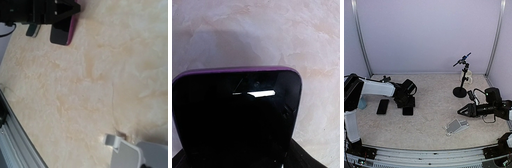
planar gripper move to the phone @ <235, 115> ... 3 mm left, then 40 mm up
